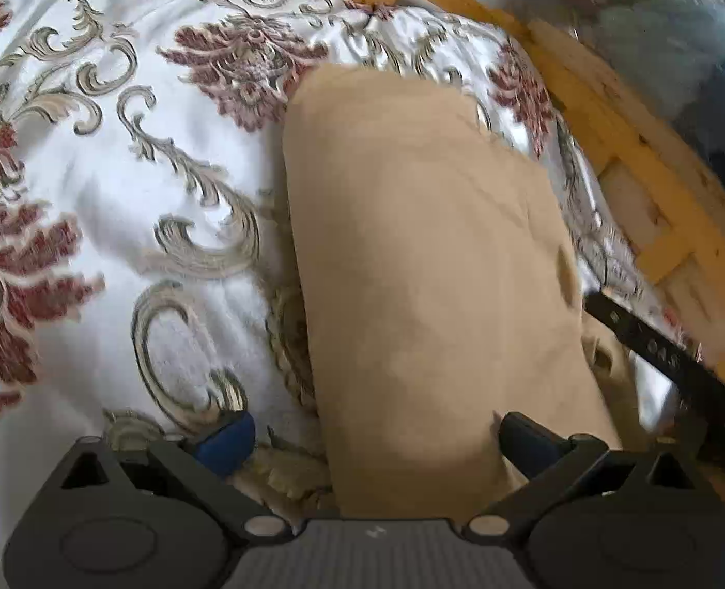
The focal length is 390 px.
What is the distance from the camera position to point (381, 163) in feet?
0.582

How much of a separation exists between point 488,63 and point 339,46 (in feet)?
0.742

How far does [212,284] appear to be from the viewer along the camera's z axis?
17.0cm

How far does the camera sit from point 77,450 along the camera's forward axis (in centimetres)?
7.2

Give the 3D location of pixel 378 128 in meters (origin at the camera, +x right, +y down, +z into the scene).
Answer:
(0.008, -0.090, 0.194)

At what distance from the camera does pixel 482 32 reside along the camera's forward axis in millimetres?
473

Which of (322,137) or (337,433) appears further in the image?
(322,137)

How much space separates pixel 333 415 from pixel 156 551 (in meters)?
0.103

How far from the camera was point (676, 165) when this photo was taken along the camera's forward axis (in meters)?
0.393

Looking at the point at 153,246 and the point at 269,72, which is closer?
the point at 153,246

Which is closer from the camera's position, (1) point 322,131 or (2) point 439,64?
(1) point 322,131

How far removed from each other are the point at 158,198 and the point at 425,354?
0.161m

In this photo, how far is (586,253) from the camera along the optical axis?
0.377m

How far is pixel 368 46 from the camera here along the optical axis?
380mm

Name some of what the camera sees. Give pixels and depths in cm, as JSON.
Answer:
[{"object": "tan garment", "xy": [426, 274], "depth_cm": 15.3}, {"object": "wooden bed rail", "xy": [632, 171], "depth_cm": 44.7}, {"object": "floral bedspread", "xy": [116, 222], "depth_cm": 16.1}]

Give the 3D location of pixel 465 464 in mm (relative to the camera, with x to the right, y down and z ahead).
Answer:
(36, 60, 122)

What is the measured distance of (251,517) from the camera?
0.060 meters

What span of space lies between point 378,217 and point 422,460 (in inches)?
3.95
